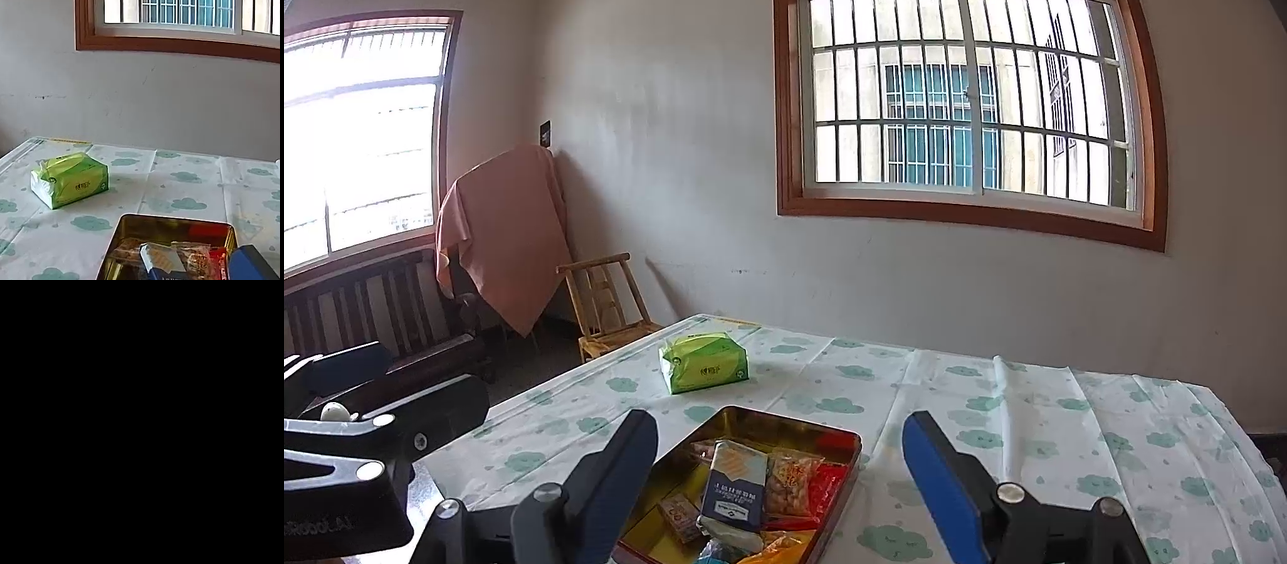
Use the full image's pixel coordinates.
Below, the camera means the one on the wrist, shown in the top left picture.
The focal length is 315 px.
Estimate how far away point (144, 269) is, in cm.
39.4
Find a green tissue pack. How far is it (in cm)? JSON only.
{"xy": [71, 181], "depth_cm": 59.6}
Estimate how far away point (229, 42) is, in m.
1.25
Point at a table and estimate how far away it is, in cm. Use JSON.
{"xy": [48, 270], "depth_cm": 43.3}
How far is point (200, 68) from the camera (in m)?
1.33
